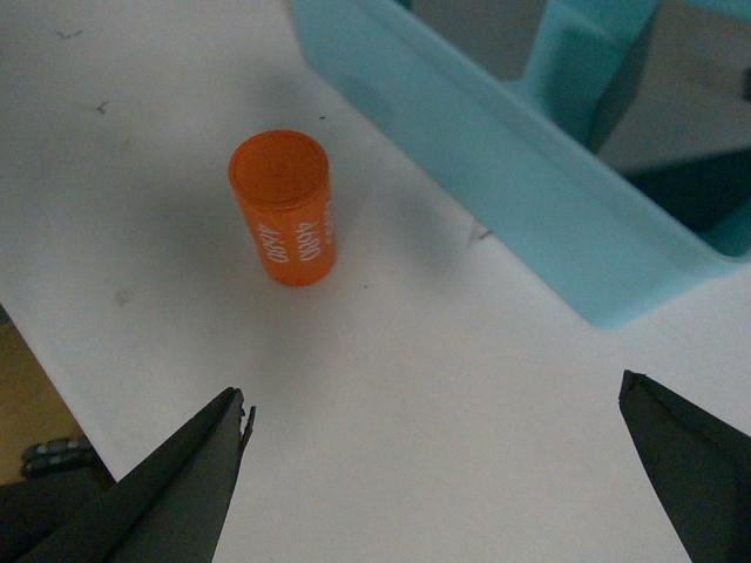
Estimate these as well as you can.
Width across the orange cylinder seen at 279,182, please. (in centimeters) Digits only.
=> 4.2
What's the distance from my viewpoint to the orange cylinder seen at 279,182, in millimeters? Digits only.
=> 208
